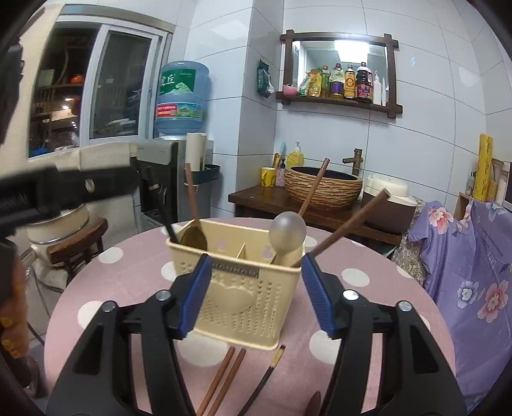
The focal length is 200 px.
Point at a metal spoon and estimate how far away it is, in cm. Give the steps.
Location: (286, 232)
Endpoints: (282, 212), (292, 251)
Apparent span = sqrt((292 - 282)^2 + (251 - 212)^2) = 40 px
Actual span: about 3.9 cm
Distance = focal length * actual span / apparent span = 200 * 3.9 / 40 = 19.5 cm
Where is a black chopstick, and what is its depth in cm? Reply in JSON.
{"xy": [266, 374], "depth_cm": 17.7}
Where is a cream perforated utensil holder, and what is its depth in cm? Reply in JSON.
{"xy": [243, 288], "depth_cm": 18.5}
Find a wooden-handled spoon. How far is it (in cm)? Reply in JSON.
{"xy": [192, 230], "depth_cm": 23.4}
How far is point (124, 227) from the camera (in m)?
0.932
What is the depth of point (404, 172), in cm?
88.3
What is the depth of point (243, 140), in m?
0.950
